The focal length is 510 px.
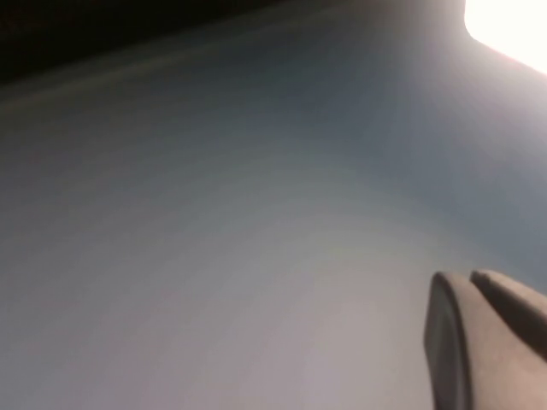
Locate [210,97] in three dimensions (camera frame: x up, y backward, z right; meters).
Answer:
(0.495, -2.150, -0.229)

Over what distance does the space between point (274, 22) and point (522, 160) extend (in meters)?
1.505

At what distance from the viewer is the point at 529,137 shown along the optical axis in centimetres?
156.2

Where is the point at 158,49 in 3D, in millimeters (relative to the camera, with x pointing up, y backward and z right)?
(838, -2595, -536)

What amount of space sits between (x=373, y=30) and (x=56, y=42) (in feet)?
5.749

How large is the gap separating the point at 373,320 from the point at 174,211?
0.741 metres

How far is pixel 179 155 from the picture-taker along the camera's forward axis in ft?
6.199

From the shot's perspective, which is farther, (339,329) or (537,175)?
(537,175)

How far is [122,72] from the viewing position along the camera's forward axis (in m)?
2.477

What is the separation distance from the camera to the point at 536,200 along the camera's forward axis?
1397mm

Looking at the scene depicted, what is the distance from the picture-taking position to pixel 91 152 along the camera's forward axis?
2.020 meters

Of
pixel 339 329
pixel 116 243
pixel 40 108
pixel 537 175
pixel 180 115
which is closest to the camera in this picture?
pixel 339 329

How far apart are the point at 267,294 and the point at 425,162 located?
64.9 centimetres

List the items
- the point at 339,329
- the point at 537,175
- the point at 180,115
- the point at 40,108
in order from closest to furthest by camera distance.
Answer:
the point at 339,329
the point at 537,175
the point at 180,115
the point at 40,108

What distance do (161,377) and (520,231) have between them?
990 millimetres

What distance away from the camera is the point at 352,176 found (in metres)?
1.633

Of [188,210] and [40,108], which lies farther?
[40,108]

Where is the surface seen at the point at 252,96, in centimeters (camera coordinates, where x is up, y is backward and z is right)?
(48.5, -209.1, -5.4)

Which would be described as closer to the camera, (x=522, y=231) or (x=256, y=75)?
(x=522, y=231)

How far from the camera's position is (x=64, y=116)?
2266 millimetres

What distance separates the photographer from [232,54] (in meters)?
2.398

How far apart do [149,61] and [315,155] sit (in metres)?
1.193

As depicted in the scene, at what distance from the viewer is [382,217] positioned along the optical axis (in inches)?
58.76
